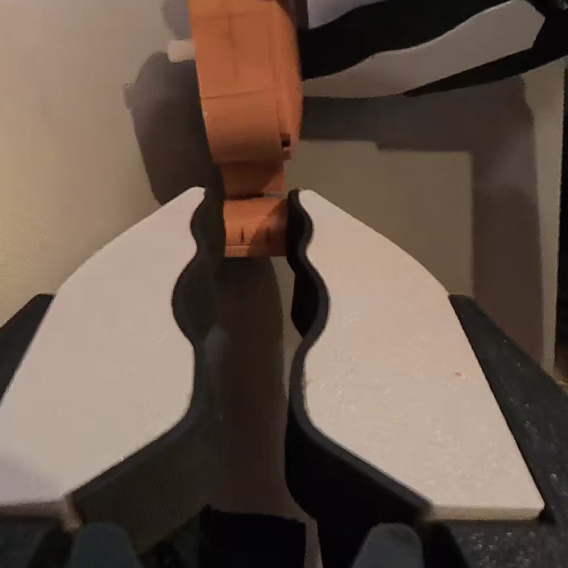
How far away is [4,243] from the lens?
12.3cm

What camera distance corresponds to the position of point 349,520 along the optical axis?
0.239ft

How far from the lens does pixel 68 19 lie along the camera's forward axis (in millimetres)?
137

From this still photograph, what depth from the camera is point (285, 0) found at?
4.65 inches

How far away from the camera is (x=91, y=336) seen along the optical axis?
0.274ft

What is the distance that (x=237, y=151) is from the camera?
130mm

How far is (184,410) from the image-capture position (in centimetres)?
7.4

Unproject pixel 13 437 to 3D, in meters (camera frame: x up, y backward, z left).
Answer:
(-0.018, -0.069, 0.034)

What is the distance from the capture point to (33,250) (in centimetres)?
12.6

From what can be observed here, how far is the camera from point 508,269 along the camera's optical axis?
0.223 meters

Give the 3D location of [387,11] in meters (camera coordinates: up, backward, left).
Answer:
(0.075, -0.146, -0.027)
